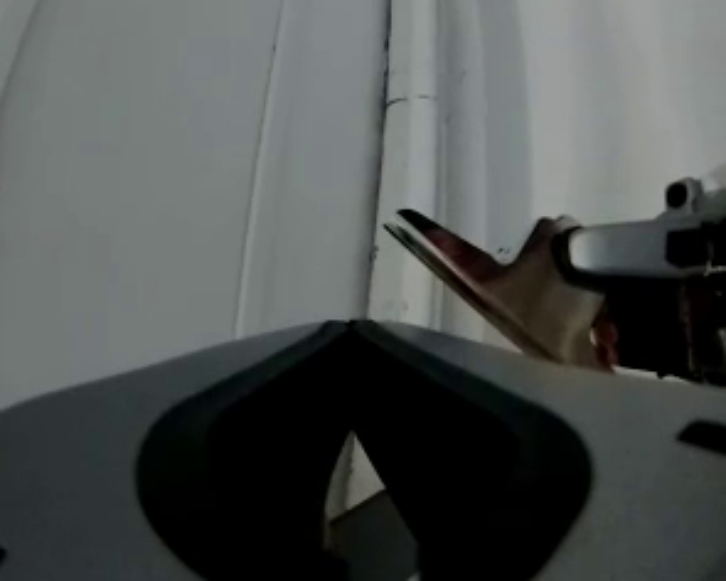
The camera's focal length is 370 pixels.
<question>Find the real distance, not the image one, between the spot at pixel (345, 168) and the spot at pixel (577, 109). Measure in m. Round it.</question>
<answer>Roughly 0.70 m.</answer>
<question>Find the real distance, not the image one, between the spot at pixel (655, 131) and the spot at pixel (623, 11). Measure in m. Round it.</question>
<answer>Roughly 0.37 m.</answer>
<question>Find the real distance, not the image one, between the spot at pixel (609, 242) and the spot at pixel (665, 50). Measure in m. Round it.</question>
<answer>Roughly 0.98 m.</answer>
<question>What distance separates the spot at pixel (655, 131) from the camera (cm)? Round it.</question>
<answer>I'd say 72 cm.</answer>
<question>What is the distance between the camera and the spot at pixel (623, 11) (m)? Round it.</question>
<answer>Depth: 0.70 m.</answer>
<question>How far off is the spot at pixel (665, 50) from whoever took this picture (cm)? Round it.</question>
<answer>Maybe 67 cm.</answer>
